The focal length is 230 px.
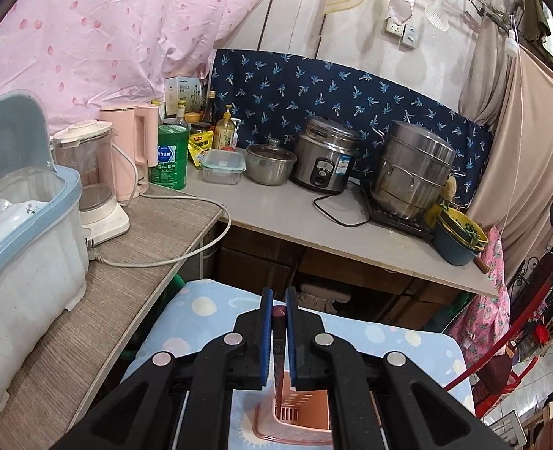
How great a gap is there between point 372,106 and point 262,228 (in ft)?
2.520

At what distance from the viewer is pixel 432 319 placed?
2.880 feet

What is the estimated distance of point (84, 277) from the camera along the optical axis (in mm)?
255

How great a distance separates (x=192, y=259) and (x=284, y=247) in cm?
29.8

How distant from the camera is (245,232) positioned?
757 millimetres

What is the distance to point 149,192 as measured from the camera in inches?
22.70

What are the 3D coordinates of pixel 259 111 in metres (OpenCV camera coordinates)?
(-0.082, -0.548, 1.039)

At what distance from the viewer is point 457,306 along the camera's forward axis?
0.756 meters

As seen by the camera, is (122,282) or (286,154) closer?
(122,282)

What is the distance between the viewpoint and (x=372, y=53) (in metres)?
0.844

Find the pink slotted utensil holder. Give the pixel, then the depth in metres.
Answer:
(300, 414), 0.256 metres

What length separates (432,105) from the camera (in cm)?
80.8

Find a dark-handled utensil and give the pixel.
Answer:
(278,334)

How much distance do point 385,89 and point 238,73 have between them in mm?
677

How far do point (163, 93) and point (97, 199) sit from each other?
600 millimetres

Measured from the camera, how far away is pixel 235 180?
76.0 centimetres

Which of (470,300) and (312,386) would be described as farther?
(470,300)

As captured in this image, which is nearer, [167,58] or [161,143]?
[161,143]

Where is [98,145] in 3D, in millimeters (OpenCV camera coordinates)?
(-348, -158, 339)
